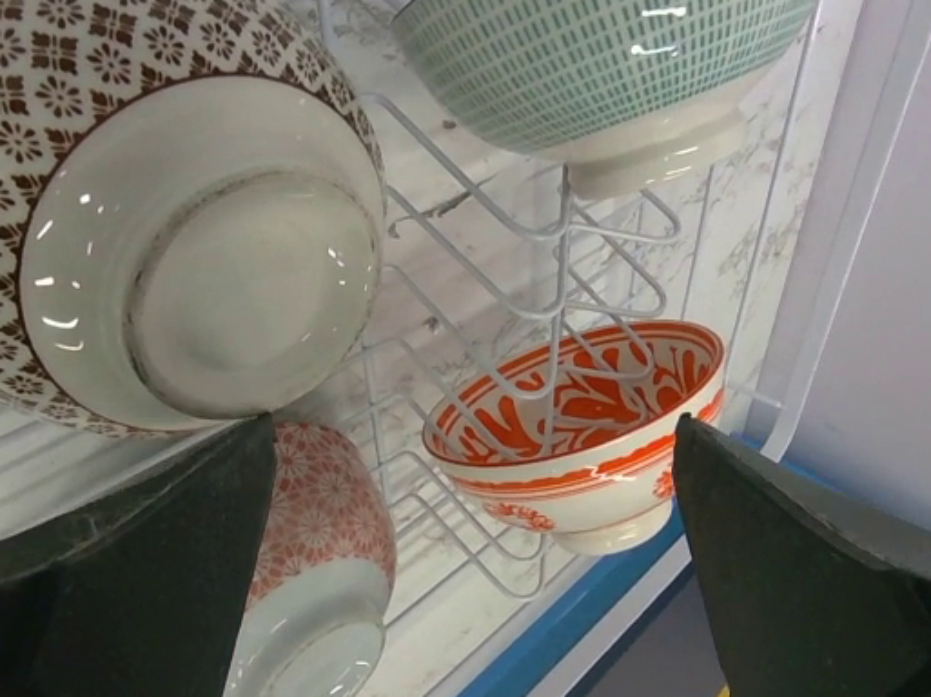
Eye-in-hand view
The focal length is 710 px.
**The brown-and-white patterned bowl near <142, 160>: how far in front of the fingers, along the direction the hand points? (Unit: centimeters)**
1.2

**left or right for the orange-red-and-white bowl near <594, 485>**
right

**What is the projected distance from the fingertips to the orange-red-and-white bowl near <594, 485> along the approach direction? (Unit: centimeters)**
2.4

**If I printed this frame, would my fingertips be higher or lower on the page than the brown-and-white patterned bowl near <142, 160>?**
lower

